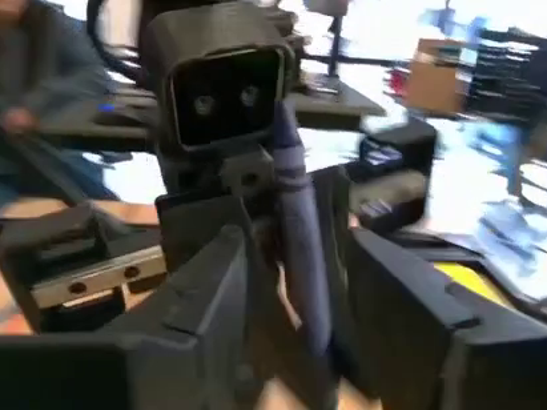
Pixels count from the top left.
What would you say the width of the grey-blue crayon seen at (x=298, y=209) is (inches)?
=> approx. 0.5 inches
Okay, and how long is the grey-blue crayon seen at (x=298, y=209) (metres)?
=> approx. 0.094 metres
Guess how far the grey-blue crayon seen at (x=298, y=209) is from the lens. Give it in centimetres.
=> approx. 15.5 centimetres
